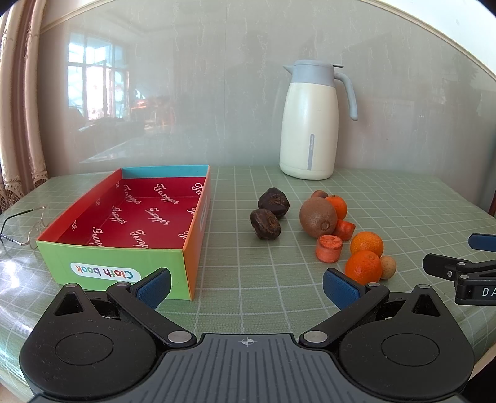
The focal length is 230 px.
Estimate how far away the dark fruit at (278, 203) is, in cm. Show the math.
Real span ≈ 4.4 cm
Opposite edges: (262, 195), (288, 209)
Span in pixels = √((288 - 262)² + (209 - 195)²) = 30 px
Distance from the camera = focal length × real span / span in pixels = 230 × 4.4 / 30 = 33.7 cm
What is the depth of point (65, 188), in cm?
42.9
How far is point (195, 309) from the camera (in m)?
0.18
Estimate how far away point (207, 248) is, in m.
0.27
